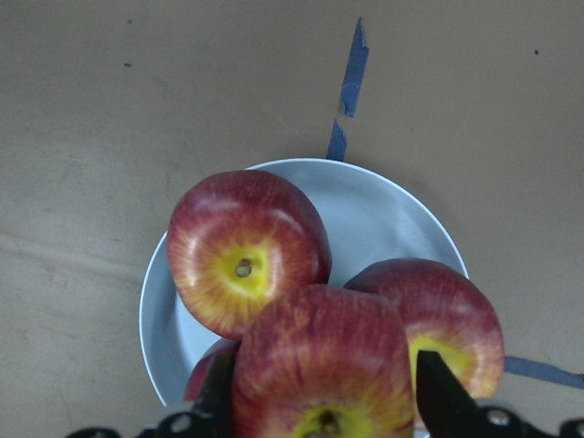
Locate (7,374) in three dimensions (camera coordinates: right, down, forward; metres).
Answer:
(-0.179, 0.097, 0.264)

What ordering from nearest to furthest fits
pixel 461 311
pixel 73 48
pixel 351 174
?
pixel 461 311 < pixel 351 174 < pixel 73 48

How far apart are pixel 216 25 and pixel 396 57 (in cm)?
10.2

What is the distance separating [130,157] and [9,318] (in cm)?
12.7

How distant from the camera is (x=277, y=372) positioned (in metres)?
0.124

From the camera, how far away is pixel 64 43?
242mm

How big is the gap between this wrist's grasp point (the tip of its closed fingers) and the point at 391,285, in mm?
48

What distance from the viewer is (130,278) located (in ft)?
0.831

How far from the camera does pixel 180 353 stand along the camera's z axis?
0.249 meters

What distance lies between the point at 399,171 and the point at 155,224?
0.473 feet

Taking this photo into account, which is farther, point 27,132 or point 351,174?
point 27,132

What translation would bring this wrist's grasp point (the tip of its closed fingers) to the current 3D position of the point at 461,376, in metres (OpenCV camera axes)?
(0.059, 0.008, 0.017)

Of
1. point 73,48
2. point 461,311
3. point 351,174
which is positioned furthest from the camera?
point 73,48

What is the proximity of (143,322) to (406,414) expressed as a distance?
0.524 ft

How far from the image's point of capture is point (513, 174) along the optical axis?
0.236 m

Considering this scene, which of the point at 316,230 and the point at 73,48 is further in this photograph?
the point at 73,48

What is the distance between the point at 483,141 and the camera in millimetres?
235

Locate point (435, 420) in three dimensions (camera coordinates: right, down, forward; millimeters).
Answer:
(44, 62, 130)

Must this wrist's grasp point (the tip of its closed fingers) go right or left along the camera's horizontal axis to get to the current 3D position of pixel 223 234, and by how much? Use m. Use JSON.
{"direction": "left", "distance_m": 0.041}

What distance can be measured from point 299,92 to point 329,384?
16.6cm

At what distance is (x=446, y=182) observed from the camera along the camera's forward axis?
0.238m

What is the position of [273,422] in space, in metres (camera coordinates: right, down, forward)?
(-0.006, 0.059, 0.123)

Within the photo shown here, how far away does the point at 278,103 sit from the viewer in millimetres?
238

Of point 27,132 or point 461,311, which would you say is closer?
point 461,311

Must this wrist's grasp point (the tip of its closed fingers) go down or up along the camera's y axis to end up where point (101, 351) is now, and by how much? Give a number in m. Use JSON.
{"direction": "down", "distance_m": 0.023}

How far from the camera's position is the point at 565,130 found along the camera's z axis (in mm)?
232

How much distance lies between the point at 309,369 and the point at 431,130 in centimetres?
16.3
